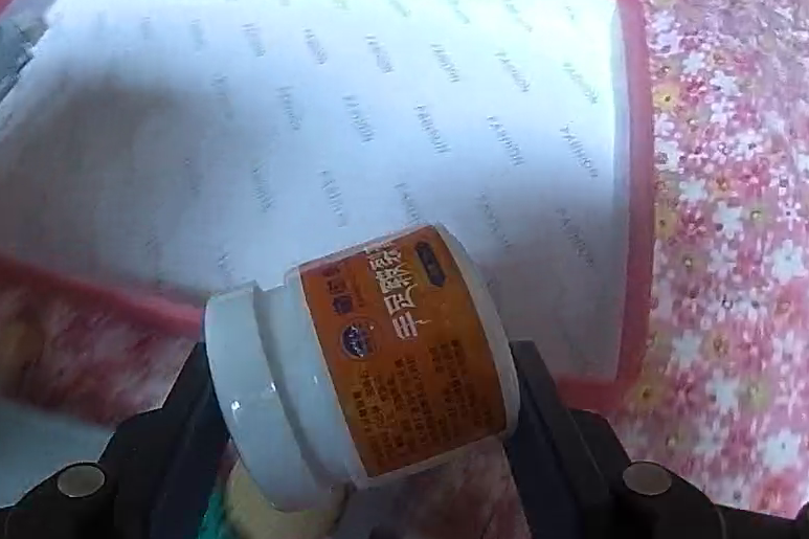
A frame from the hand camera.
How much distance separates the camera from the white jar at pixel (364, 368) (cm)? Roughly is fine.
9 cm, roughly.
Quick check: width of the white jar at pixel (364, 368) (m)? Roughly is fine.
roughly 0.04 m
